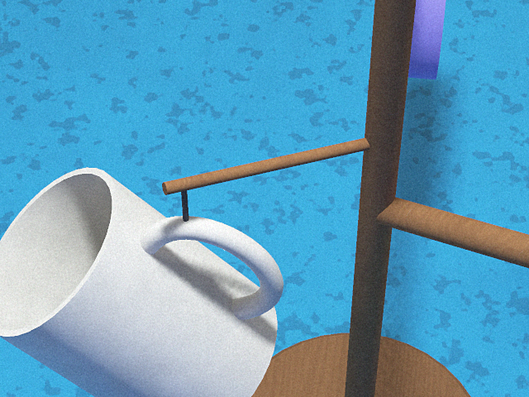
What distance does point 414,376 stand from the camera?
884 millimetres

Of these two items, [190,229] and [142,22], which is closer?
[190,229]

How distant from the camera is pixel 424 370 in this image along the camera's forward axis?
0.89 m

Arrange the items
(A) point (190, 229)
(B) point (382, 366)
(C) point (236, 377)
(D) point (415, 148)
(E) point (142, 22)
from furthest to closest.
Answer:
1. (E) point (142, 22)
2. (D) point (415, 148)
3. (B) point (382, 366)
4. (C) point (236, 377)
5. (A) point (190, 229)

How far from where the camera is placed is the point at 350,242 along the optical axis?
3.142 feet

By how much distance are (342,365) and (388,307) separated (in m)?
0.06

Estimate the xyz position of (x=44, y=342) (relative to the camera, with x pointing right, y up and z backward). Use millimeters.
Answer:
(-90, -59, -652)

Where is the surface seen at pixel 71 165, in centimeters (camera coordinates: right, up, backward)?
(-12.1, 2.1, -99.5)

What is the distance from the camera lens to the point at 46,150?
1002mm

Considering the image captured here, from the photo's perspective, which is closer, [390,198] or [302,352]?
[390,198]

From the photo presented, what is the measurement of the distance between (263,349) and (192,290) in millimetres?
48

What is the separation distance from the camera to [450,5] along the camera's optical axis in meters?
1.08

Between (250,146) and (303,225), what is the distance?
0.230ft

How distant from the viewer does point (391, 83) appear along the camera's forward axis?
620 millimetres

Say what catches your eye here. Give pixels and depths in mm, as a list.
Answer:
- mug (135, 294): 651 mm

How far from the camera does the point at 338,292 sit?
3.070ft

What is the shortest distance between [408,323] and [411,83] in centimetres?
18.7

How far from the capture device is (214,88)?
1034 millimetres
